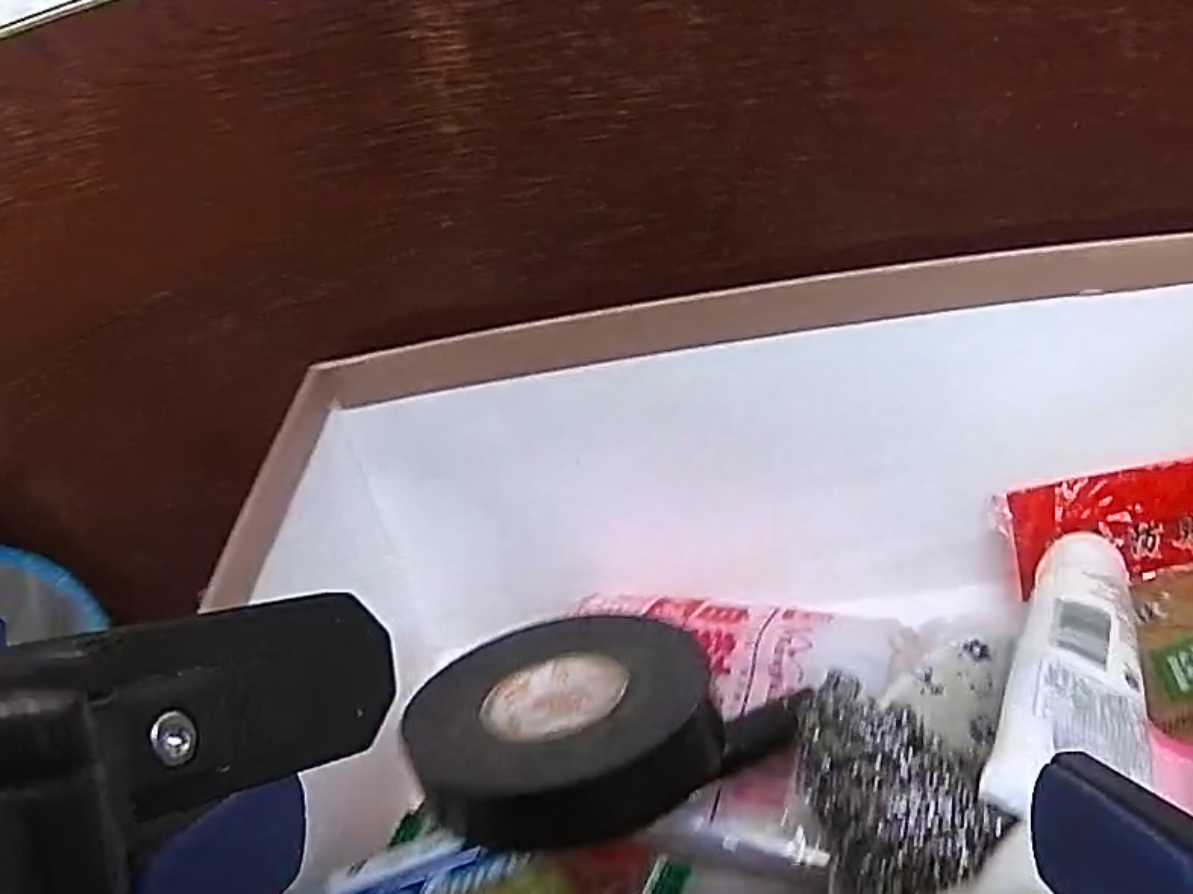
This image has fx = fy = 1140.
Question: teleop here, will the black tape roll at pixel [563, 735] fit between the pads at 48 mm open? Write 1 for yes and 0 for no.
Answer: 0

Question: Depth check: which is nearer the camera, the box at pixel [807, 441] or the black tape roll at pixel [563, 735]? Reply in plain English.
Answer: Of the box at pixel [807, 441] and the black tape roll at pixel [563, 735], nearest the camera position is the black tape roll.

